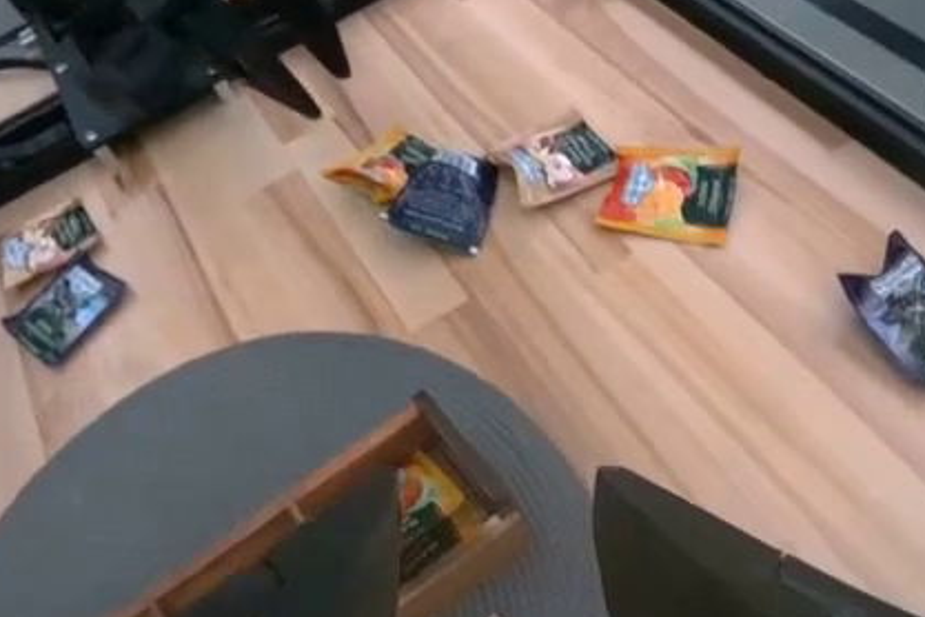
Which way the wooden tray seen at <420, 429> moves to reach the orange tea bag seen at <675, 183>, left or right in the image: right.
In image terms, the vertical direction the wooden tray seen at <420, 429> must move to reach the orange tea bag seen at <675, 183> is up.
